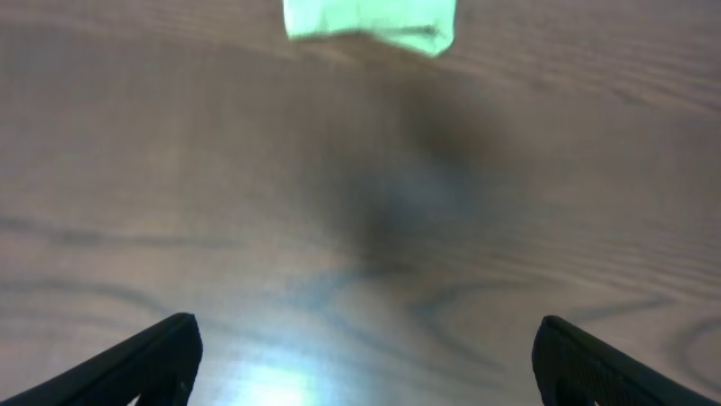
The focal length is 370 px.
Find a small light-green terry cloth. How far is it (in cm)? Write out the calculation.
Pixel: (409, 23)
Endpoints: (286, 28), (452, 28)
Apparent size = 452 - 286 = 166 px
Real size ≈ 15.9 cm
Depth = focal length * real size / apparent size = 370 * 15.9 / 166 = 35.4 cm
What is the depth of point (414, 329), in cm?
29.0
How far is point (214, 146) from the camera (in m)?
0.321
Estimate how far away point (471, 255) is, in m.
0.306
